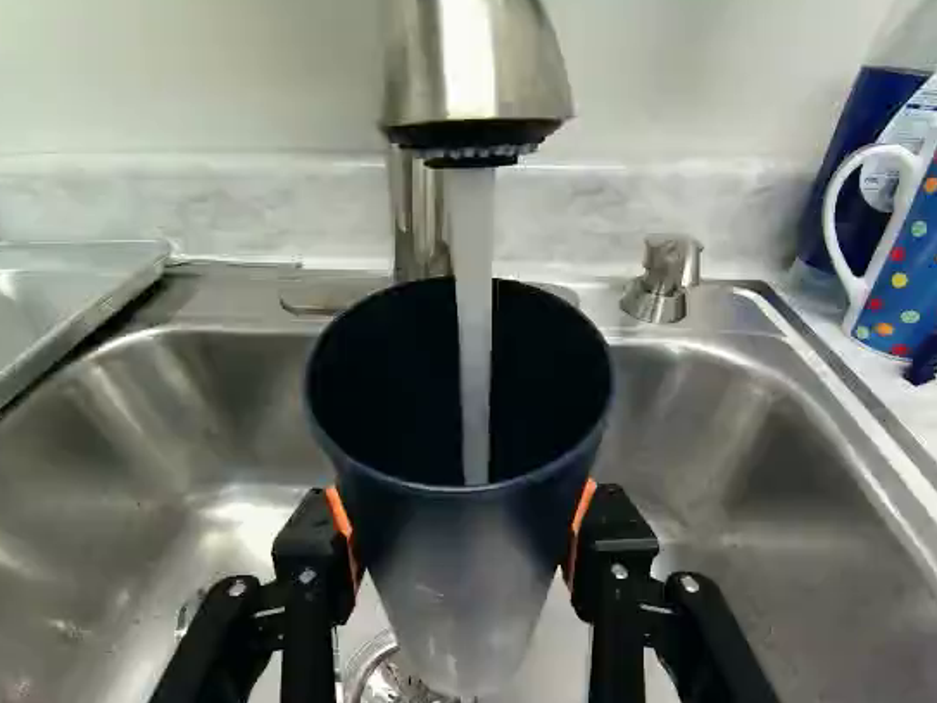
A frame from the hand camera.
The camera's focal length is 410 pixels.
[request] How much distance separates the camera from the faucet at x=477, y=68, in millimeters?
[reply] Roughly 90mm.
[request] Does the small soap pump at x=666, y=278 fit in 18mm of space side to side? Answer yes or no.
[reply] No.
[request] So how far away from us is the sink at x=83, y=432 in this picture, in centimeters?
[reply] Its depth is about 30.8cm.
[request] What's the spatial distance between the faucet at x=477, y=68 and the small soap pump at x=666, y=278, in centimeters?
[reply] My estimate is 28.1cm.
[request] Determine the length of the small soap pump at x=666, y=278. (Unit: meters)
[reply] About 0.069m, I think.
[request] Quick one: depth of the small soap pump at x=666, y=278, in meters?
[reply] That's 0.322m.
